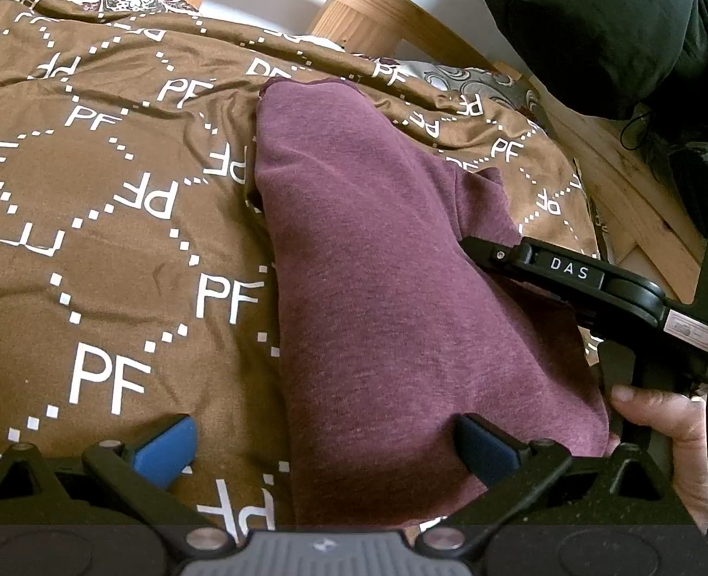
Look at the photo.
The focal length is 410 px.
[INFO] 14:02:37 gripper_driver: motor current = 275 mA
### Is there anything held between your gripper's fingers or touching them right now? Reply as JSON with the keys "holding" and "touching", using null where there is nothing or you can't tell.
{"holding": null, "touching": null}

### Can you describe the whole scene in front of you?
A brown fabric cover with white PF lettering and dotted lines is spread out, with a folded purple-maroon piece of cloth lying on it. On the right, a hand holds a black device labelled DAS, and the open gripper with blue pads is along the bottom. Light wood and some patterned fabric can be seen behind the cover, with something dark in the top right corner.

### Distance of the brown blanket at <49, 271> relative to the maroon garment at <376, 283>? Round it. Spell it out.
Fourteen centimetres.

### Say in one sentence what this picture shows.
A folded maroon cloth item lies on a brown cover printed with white PF letters, with an open gripper in the foreground and a hand holding a black device marked DAS at the right.

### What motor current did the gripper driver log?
The gripper driver logged a motor current of 275 mA.

